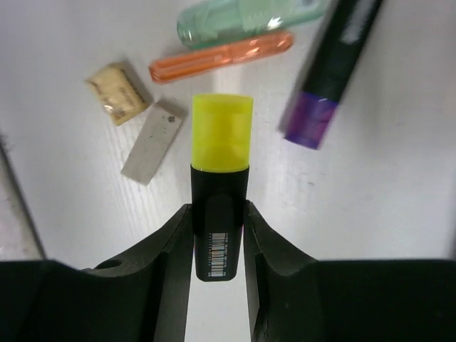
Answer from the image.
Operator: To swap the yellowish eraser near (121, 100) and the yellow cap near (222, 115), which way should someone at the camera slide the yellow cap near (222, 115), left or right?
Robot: Left
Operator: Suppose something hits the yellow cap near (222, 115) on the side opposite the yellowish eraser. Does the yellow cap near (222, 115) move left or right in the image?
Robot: Left
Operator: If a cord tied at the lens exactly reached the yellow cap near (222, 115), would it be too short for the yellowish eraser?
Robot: Yes
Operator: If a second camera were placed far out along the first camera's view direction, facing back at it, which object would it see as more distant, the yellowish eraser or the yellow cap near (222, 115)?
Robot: The yellow cap
